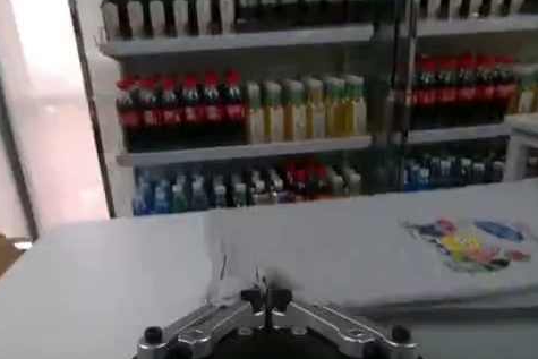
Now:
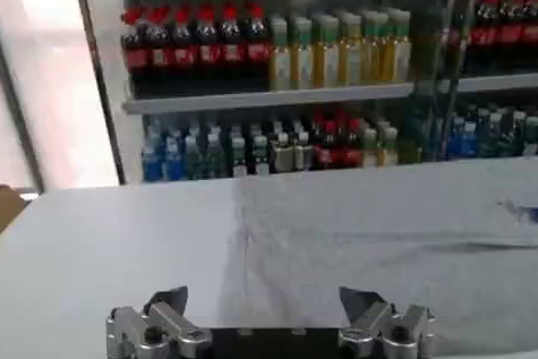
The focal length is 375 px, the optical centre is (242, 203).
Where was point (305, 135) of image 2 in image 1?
[280, 182]
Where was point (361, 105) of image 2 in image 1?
[329, 156]
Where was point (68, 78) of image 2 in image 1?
[66, 136]
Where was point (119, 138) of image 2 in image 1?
[113, 188]
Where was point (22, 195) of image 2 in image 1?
[15, 244]
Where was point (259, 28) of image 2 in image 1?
[236, 92]
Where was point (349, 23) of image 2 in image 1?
[313, 87]
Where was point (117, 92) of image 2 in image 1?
[112, 148]
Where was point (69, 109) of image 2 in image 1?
[66, 163]
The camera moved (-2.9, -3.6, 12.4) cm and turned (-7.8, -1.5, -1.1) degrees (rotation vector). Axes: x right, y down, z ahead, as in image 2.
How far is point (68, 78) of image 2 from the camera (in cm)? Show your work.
Match in image 1: (66, 136)
Lens distortion: small
With the camera's turn undone = (66, 136) rotated by (7.8, 1.5, 1.1) degrees = (74, 79)
Shift in x = 74 - 68 = 6 px, too small to triangulate
Depth by eye: about 168.8 cm
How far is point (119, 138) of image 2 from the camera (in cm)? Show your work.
Match in image 1: (113, 188)
Lens distortion: small
With the camera's turn undone = (113, 188) rotated by (7.8, 1.5, 1.1) degrees = (123, 134)
Shift in x = 123 - 119 = 4 px, too small to triangulate
Depth by eye: about 111.0 cm
